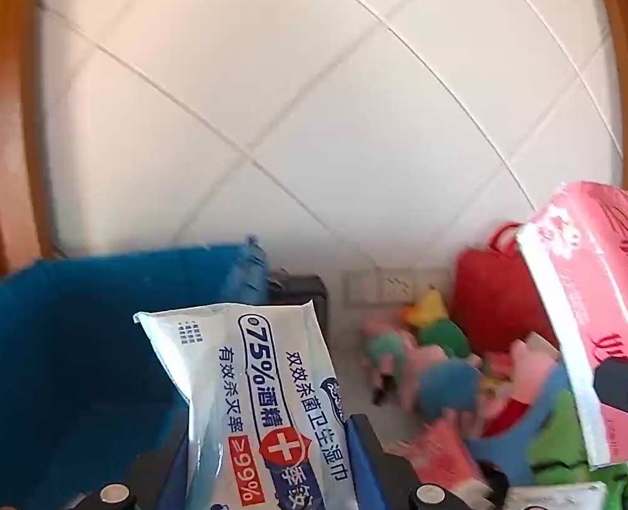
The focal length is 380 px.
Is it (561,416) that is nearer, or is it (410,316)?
(561,416)

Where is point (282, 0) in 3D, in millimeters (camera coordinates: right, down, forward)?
(-46, -538, 670)

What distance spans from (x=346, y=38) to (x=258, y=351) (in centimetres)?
78.4

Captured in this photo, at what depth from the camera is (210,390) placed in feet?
0.308

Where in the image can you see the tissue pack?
(623, 326)

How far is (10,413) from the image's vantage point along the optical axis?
0.380 m

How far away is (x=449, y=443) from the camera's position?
1.382 ft

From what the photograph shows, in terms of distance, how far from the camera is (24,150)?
0.551 meters

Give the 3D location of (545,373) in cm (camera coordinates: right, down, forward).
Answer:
(33.1, 14.8, 44.6)

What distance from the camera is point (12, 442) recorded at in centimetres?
36.6

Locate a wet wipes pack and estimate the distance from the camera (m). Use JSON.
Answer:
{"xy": [264, 450], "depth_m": 0.088}

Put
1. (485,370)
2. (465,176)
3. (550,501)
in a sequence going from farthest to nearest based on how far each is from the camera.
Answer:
(465,176) → (485,370) → (550,501)

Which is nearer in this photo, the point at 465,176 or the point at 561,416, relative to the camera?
the point at 561,416

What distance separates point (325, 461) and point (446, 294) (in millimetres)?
844

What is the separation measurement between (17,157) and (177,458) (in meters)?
0.747

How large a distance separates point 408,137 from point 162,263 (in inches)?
22.20

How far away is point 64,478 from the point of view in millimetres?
423

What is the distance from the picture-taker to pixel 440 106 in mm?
782

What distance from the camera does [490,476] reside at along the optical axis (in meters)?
0.405
